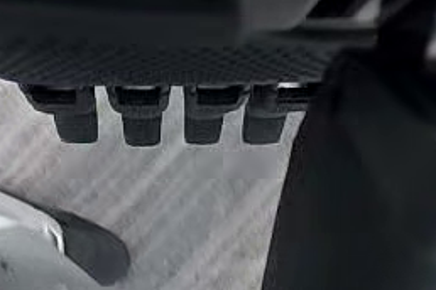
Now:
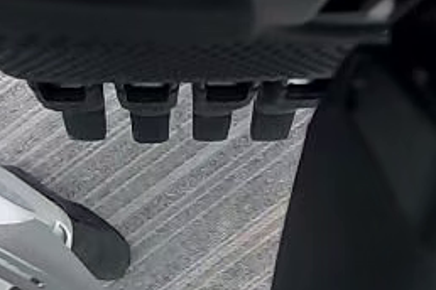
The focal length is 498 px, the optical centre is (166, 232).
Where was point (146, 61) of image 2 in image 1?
on the gripper
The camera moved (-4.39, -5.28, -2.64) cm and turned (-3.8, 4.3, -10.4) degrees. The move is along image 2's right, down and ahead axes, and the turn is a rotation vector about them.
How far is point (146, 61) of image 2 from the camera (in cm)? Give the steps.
Same point in image 1: it moves with the camera, so can't triangulate
Depth: about 6.7 cm
